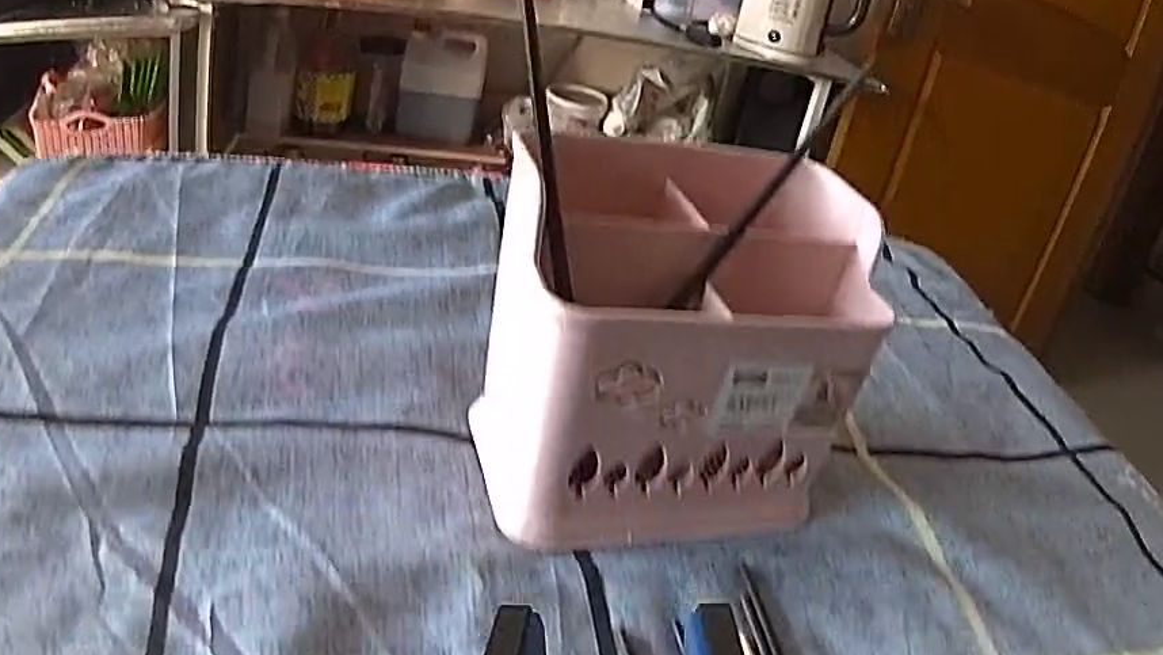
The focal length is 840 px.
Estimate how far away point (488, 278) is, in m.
0.492
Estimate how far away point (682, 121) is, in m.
1.635
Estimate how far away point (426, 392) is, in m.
0.396
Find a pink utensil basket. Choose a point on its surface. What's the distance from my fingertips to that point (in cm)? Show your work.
Where the fingertips would meet: pixel (620, 631), depth ≈ 13.1 cm
Pink utensil basket: pixel (628, 422), depth ≈ 31.4 cm
Forward = object depth − fingertip depth = 31.4 − 13.1 = 18.3 cm
Right of the fingertips ≈ 0.2 cm
Down from the fingertips ≈ -3.1 cm
Distance = √(forward² + right² + down²) = √(18.3² + 0.2² + (-3.1)²) = 18.6 cm
